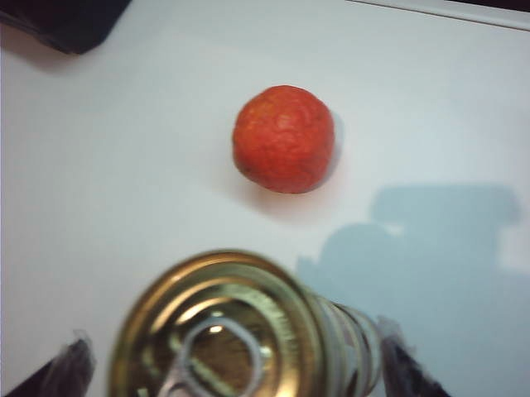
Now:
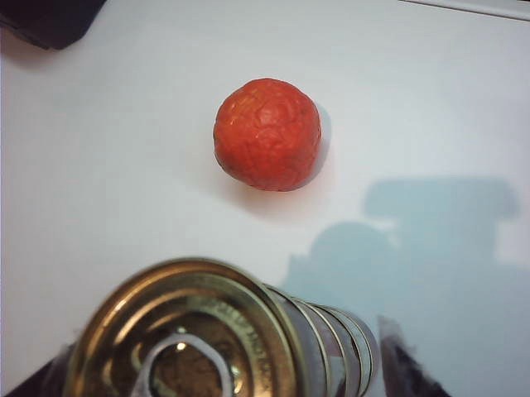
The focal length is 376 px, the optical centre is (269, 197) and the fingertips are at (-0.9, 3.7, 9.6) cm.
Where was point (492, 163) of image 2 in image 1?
[495, 171]
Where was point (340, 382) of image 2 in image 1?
[353, 370]
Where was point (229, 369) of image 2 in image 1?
[260, 349]
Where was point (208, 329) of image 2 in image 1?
[241, 314]
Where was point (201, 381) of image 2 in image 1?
[234, 360]
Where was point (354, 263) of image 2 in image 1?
[363, 264]
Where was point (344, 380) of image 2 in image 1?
[357, 369]
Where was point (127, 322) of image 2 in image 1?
[167, 307]
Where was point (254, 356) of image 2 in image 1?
[283, 337]
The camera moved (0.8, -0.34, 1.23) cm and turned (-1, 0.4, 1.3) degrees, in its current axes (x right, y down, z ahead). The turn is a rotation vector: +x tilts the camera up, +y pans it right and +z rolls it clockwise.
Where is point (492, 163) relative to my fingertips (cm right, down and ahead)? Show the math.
Match in image 1: (495, 171)
Lens distortion: small
With the camera's turn undone = (495, 171) rotated by (1, -0.4, -1.3) degrees = (491, 159)
Disparity in y = 159 − 163 = -4 px, too small to triangulate
Depth by eye ≈ 23.4 cm
Right of the camera = (x − centre x) × depth / focal length = (492 − 269) × 23.4 / 376 = 13.9 cm
Down from the camera = (y − centre y) × depth / focal length = (163 − 197) × 23.4 / 376 = -2.1 cm
From the fingertips = (right, down, depth) − fingertips = (13.9, -2.1, 23.4) − (-0.9, 3.7, 9.6) = (14.8, -5.8, 13.8) cm
Would the fingertips close on that exact spot? no
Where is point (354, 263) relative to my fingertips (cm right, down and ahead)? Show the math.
Match in image 1: (363, 264)
Lens distortion: small
With the camera's turn undone = (363, 264) rotated by (1, -0.4, -1.3) degrees = (361, 255)
Disparity in y = 255 − 263 = -8 px, too small to triangulate
Depth by eye ≈ 24.7 cm
Right of the camera = (x − centre x) × depth / focal length = (354 − 269) × 24.7 / 376 = 5.6 cm
Down from the camera = (y − centre y) × depth / focal length = (263 − 197) × 24.7 / 376 = 4.3 cm
From the fingertips = (right, down, depth) − fingertips = (5.6, 4.3, 24.7) − (-0.9, 3.7, 9.6) = (6.5, 0.6, 15.1) cm
Would the fingertips close on that exact spot? no
